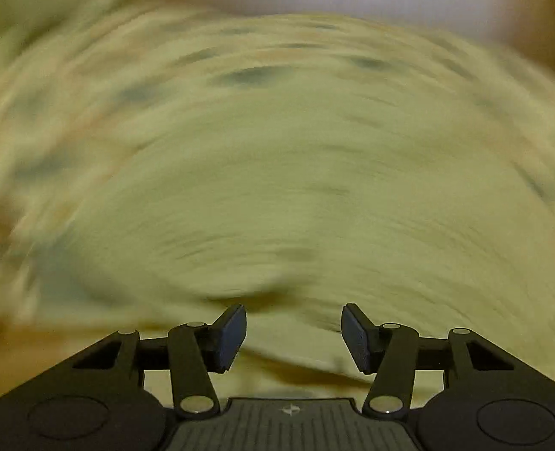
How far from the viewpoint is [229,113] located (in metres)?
0.445

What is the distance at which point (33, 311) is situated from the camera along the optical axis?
212 mm

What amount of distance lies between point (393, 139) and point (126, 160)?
1.138ft

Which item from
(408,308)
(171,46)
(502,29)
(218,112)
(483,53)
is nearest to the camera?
(408,308)

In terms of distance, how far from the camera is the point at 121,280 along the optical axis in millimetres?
224

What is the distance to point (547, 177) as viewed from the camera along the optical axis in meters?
0.364

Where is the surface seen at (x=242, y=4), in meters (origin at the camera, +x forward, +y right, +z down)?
(1.543, -0.226, -1.304)

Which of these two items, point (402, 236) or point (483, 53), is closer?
point (402, 236)

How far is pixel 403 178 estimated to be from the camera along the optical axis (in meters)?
0.317

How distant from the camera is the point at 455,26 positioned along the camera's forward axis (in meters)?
1.310

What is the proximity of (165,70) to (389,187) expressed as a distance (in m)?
0.579

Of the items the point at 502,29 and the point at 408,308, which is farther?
the point at 502,29

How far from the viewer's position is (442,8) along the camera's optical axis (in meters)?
1.267

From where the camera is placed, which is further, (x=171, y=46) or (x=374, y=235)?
(x=171, y=46)

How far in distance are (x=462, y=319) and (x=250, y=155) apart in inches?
10.21

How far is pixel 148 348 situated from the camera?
0.282 feet

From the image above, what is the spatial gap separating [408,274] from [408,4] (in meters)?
1.767

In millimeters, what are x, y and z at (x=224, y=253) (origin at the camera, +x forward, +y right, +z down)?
(240, -40, 21)

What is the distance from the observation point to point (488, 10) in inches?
45.73

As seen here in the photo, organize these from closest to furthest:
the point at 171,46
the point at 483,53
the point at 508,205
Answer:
the point at 508,205, the point at 171,46, the point at 483,53

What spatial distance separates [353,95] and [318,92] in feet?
0.194

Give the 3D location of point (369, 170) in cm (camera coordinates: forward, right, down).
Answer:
(32.6, 9.7, -6.0)

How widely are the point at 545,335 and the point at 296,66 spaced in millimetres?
619
